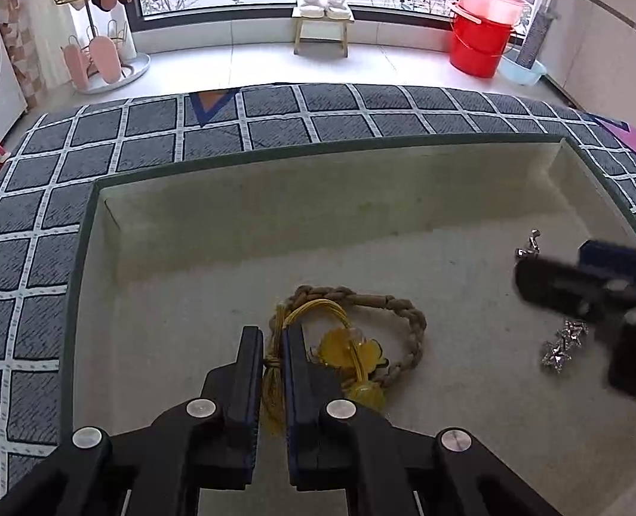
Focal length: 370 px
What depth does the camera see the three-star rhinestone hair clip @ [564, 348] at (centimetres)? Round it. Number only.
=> 14
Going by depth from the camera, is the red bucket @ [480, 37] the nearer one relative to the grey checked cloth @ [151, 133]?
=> no
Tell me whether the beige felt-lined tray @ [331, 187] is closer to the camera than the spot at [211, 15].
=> yes
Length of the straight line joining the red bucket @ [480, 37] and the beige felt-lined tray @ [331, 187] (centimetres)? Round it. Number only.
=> 174
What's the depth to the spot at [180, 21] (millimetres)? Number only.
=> 1418
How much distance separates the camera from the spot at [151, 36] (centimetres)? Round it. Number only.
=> 143
